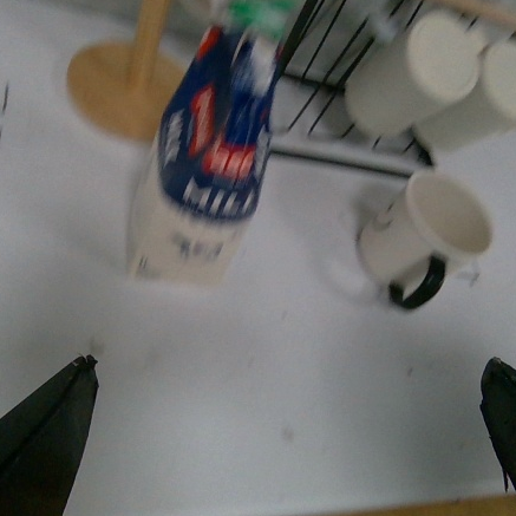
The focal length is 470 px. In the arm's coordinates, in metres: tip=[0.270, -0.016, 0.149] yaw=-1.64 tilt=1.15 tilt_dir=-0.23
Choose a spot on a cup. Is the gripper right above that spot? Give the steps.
Cup: at (426, 237)
Where the gripper would land: (108, 502)
Offset right in the image ~ 0.208 m
Offset up in the image ~ 0.192 m
Image right, in the arm's axes = (cos(yaw), sin(yaw)) = (cos(-1.64), sin(-1.64)) = (-0.069, -0.998)
Image up, in the arm's axes = (-sin(yaw), cos(yaw)) = (0.998, -0.069)
Move = offset right * image right + offset up * image up = 0.208 * (-0.069, -0.998) + 0.192 * (0.998, -0.069) = (0.177, -0.221) m
New position = tip + move = (0.270, -0.016) + (0.177, -0.221) = (0.447, -0.237) m
Length of the move = sqrt(0.177**2 + (-0.221)**2) = 0.283 m
Lined up (within 0.02 m)? 0.283 >= 0.02, so no
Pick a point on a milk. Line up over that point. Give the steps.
Milk: at (208, 172)
Where the gripper would land: (108, 502)
Offset right in the image ~ 0.006 m
Offset up in the image ~ 0.135 m
Image right, in the arm's axes = (cos(yaw), sin(yaw)) = (cos(-1.64), sin(-1.64)) = (-0.069, -0.998)
Image up, in the arm's axes = (-sin(yaw), cos(yaw)) = (0.998, -0.069)
Move = offset right * image right + offset up * image up = 0.006 * (-0.069, -0.998) + 0.135 * (0.998, -0.069) = (0.134, -0.015) m
New position = tip + move = (0.270, -0.016) + (0.134, -0.015) = (0.404, -0.031) m
Length of the move = sqrt(0.134**2 + (-0.015)**2) = 0.135 m
Lined up already (within 0.02 m)? 0.135 >= 0.02, so no
